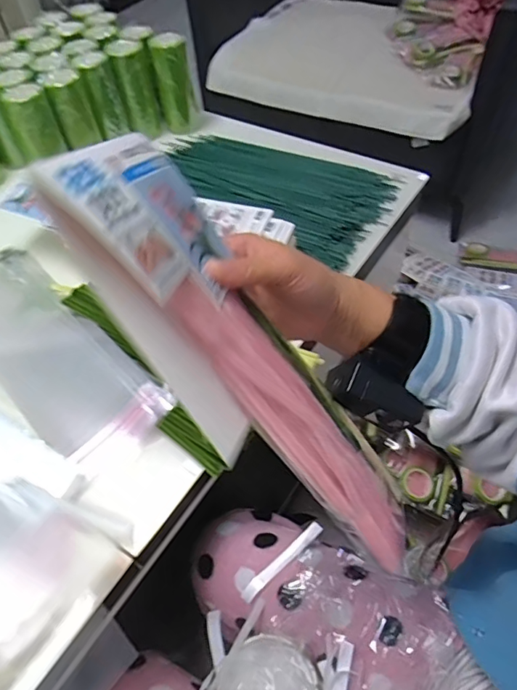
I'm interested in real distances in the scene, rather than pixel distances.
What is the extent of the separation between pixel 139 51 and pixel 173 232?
27.57 inches

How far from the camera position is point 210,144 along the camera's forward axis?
0.88 m

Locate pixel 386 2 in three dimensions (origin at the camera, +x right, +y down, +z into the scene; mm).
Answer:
(453, -1209, 1749)

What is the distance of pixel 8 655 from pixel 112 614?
0.317 feet

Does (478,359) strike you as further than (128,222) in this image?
Yes

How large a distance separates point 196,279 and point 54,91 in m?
0.66

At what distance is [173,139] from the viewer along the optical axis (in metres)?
0.90

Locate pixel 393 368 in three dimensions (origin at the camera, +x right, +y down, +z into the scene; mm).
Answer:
(96, 17, 354)

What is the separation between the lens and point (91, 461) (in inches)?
20.03

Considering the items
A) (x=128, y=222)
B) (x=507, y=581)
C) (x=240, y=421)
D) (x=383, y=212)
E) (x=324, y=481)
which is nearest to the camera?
(x=128, y=222)

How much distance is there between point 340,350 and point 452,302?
9.2cm

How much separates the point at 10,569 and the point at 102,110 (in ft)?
2.32

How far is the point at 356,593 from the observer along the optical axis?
1.641 feet

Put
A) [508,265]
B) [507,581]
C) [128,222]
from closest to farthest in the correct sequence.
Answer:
1. [128,222]
2. [507,581]
3. [508,265]

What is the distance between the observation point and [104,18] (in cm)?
89.9

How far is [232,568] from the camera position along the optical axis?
0.55 meters

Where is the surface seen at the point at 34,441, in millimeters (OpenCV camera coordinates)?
(-235, 102, 519)

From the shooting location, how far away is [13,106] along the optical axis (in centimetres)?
72.4

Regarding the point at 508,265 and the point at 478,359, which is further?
the point at 508,265

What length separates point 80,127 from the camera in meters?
0.80

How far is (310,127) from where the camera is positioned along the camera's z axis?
1439 millimetres

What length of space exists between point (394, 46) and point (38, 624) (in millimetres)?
1572
